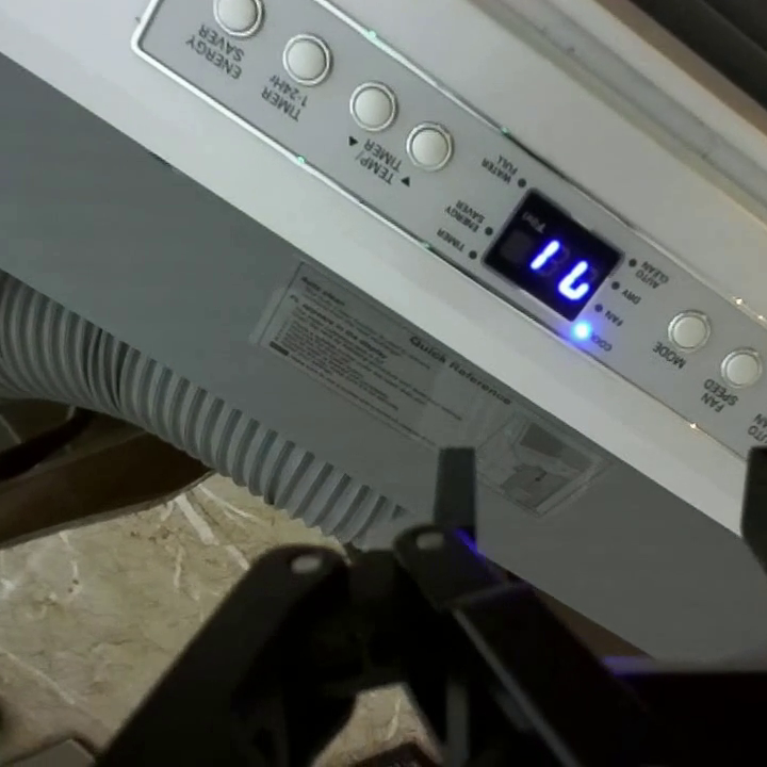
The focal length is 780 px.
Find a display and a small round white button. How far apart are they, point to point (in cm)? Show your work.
Display: pixel (551, 257), depth ~ 27.7 cm
Small round white button: pixel (305, 51), depth ~ 25.3 cm
Difference across the image ~ 10.3 cm
Depth difference = 27.7 - 25.3 = 2.4 cm
Total distance = sqrt(difference across the image**2 + depth difference**2) = sqrt(10.3**2 + 2.4**2) = 10.6 cm
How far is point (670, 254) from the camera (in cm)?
27.8
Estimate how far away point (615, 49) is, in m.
0.263
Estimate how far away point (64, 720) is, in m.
0.853
